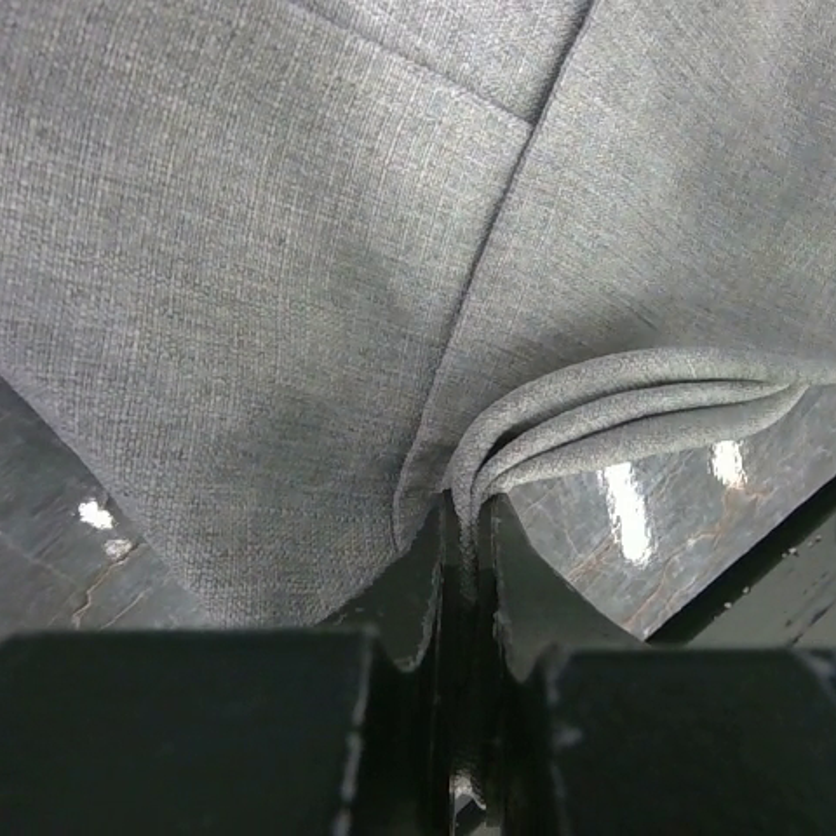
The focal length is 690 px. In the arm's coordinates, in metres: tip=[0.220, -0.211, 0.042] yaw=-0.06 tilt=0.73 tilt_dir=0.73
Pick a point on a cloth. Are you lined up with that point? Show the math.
Cloth: pixel (317, 262)
Spot straight below the gripper: (409, 456)
Error right in the picture ≈ -0.018 m
Error up in the picture ≈ 0.050 m
Picture right, in the arm's axes = (cos(yaw), sin(yaw)) = (cos(-0.06), sin(-0.06)) = (0.998, -0.060)
Picture up, in the arm's axes = (-sin(yaw), cos(yaw)) = (0.060, 0.998)
Move = error right × picture right + error up × picture up = -0.018 × (0.998, -0.060) + 0.050 × (0.060, 0.998) = (-0.015, 0.051) m
New position = tip + move = (0.220, -0.211) + (-0.015, 0.051) = (0.205, -0.160) m
Length of the move = √((-0.015)² + 0.051²) = 0.053 m
Lined up (within 0.02 m)? 0.053 ≥ 0.02, so no
